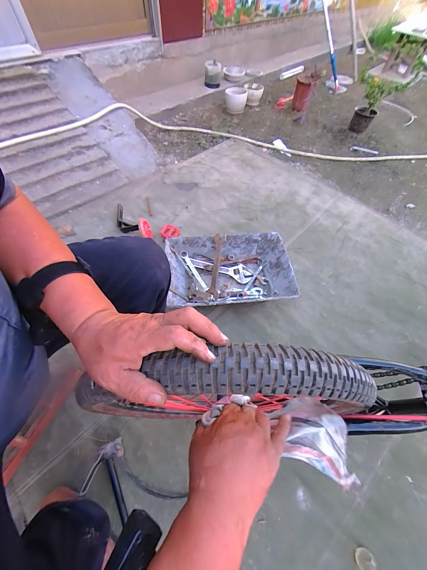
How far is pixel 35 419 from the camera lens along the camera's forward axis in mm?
619

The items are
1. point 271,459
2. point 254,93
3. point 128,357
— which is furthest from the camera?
point 254,93

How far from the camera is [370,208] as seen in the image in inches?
46.42

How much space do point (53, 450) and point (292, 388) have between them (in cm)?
74.8

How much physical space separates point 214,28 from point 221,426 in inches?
106.38

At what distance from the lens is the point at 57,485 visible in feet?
1.862

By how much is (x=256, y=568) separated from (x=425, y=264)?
1.219m

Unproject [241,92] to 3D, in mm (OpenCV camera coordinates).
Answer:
(203, -1378, 1606)

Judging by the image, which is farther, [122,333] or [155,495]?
[155,495]

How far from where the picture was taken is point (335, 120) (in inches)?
61.26

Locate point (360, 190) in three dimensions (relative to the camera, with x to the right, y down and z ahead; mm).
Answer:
(829, -533, 1263)

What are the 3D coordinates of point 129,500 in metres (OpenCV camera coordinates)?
(-0.208, 0.531, 0.554)

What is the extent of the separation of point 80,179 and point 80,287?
3.837 feet

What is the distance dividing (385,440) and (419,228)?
1016 millimetres

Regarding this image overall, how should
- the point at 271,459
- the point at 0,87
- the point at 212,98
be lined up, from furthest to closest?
the point at 212,98 > the point at 0,87 > the point at 271,459

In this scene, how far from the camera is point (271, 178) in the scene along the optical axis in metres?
1.273

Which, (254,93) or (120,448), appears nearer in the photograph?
(120,448)

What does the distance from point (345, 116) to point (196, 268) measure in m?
1.571

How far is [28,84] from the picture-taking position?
4.165 ft

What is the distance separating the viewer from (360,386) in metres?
0.266

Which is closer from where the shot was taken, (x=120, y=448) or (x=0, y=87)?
(x=120, y=448)

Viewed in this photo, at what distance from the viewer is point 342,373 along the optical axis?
0.253 metres

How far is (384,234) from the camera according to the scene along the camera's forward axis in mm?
1083
